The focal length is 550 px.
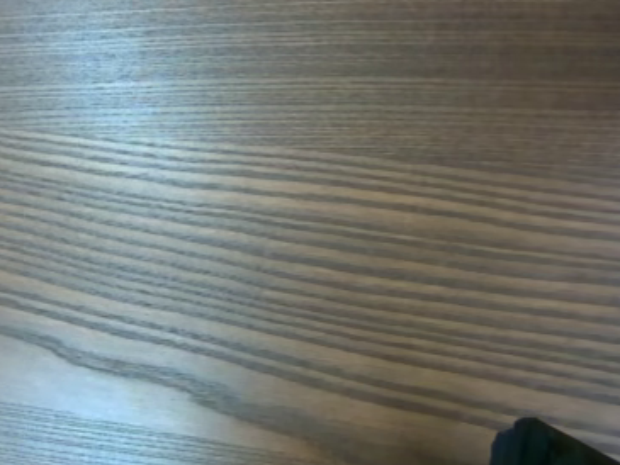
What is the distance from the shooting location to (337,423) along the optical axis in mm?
276

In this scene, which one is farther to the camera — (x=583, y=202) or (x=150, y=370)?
(x=150, y=370)

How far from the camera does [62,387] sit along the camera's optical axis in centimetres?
29.2

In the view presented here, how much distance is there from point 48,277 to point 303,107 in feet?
0.541

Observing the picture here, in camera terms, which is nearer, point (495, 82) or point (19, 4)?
point (495, 82)

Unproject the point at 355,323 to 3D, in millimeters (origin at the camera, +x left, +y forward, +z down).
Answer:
(-21, 272, 44)

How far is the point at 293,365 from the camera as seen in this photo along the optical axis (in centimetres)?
27.6

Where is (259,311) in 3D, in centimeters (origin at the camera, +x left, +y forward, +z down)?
(2.6, 27.6, 4.0)

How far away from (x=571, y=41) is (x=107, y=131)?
0.724ft

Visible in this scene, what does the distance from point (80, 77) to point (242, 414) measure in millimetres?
196

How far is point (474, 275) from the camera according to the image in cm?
26.5

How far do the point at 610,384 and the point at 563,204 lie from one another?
8.4 centimetres

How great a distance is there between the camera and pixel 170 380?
284mm

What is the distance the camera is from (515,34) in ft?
0.843

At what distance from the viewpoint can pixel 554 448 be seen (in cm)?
8.7

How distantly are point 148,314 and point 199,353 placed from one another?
0.112 feet

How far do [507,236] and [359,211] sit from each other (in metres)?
0.067

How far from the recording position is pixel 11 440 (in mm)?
298

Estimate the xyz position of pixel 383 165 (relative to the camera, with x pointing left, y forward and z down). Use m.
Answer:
(-0.033, 0.266, -0.031)

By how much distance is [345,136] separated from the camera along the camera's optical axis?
0.267 m

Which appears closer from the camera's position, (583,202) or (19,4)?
(583,202)
